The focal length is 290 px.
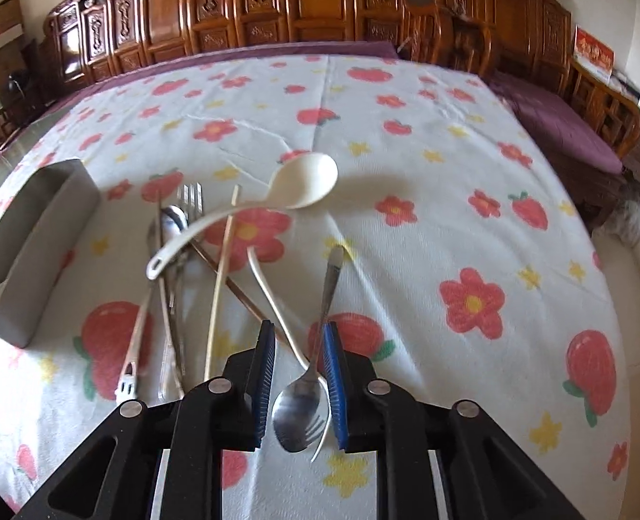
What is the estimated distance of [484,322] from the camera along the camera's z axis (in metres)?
0.180

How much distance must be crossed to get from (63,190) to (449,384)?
1.190 ft

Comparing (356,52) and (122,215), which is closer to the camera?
(122,215)

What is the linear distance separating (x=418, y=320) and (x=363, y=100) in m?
0.314

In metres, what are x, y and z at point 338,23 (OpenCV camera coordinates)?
(0.094, -0.926, 0.868)

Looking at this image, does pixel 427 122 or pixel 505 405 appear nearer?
pixel 505 405

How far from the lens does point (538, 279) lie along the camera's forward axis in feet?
0.647

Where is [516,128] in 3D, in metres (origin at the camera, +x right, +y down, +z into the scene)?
(0.310, -0.201, 0.345)

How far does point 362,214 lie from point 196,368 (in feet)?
0.560

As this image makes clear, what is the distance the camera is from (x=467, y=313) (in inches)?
7.25

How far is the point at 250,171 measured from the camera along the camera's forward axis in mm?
269

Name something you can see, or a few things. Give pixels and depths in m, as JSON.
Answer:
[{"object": "cream plastic ladle-shaped spoon", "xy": [301, 181], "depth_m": 0.239}, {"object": "steel spoon", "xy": [301, 406], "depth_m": 0.141}]

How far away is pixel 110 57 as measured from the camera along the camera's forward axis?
0.929 m

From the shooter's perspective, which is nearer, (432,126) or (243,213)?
(243,213)

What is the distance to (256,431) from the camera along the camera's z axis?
0.067 meters

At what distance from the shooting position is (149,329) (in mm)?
177

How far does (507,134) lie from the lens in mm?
330

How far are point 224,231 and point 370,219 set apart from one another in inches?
4.68
